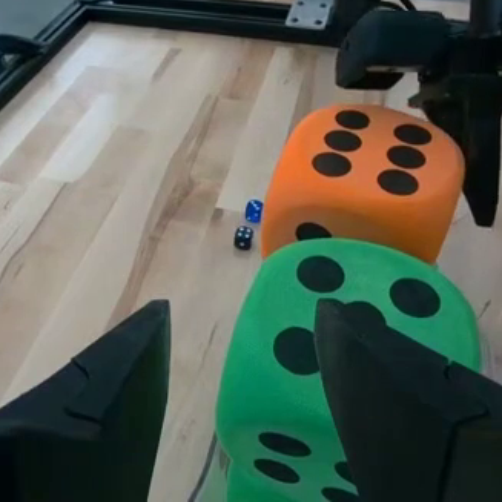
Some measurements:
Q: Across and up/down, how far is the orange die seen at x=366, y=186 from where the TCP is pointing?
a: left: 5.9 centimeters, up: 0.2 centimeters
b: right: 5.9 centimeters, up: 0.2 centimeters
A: b: right: 5.9 centimeters, up: 0.2 centimeters
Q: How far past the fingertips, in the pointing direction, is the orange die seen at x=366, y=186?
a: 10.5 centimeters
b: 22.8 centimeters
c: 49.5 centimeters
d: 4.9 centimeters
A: a: 10.5 centimeters
